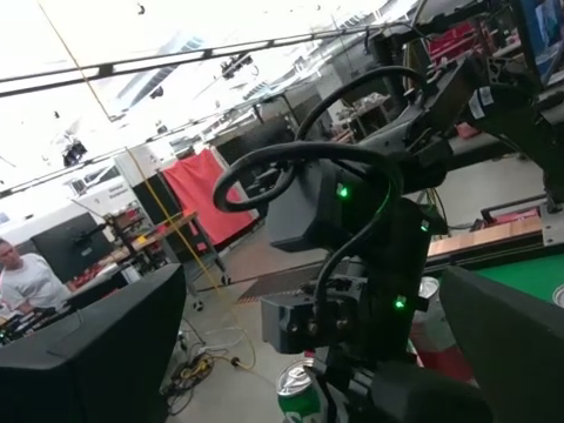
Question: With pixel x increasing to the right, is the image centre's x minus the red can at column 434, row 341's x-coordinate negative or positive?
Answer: negative

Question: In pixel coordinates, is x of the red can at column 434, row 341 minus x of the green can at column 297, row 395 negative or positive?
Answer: positive

